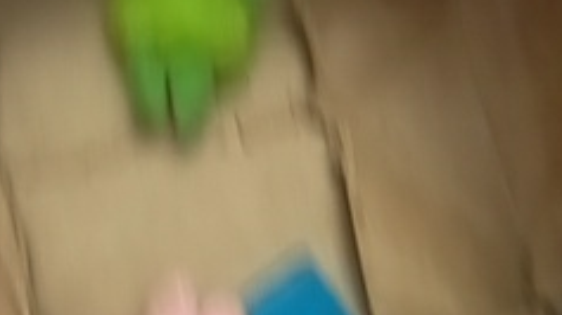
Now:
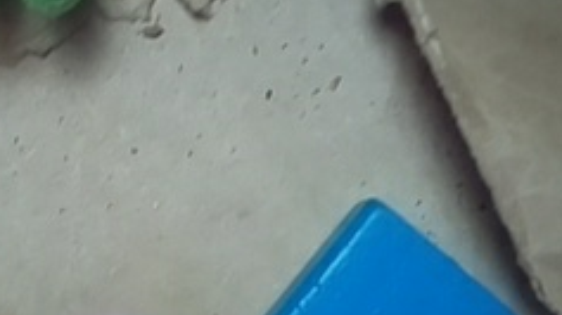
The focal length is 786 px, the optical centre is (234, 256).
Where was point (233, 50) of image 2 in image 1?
[257, 159]
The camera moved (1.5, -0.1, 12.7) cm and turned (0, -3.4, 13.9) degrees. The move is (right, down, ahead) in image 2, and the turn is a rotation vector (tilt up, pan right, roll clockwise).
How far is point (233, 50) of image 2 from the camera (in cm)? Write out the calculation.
Match in image 1: (257, 159)
Lens distortion: small
Without the rotation = (257, 159) rotated by (0, 3.4, -13.9) degrees = (279, 150)
Disparity in y = 150 - 50 = 100 px
Pixels from centre = 150 - 256 = -106 px
Depth = (focal length · move down - pixels from centre · move ahead) / disparity = (786 · (-0.1) - (-106) · 12.7) / 100 = (-78.6 - (-1346.2)) / 100 = 1267.6 / 100 = 12.7 cm
